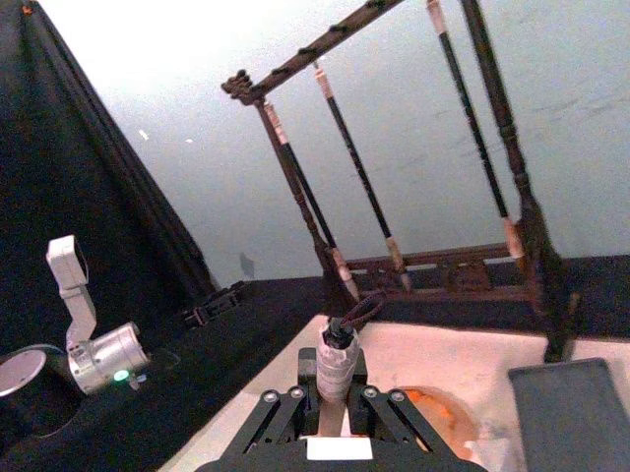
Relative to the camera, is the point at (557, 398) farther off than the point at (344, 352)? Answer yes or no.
yes
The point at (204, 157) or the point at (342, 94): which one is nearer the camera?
the point at (342, 94)
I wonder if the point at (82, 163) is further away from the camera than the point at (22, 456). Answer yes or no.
yes
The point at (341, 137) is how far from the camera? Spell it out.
sixty-one centimetres
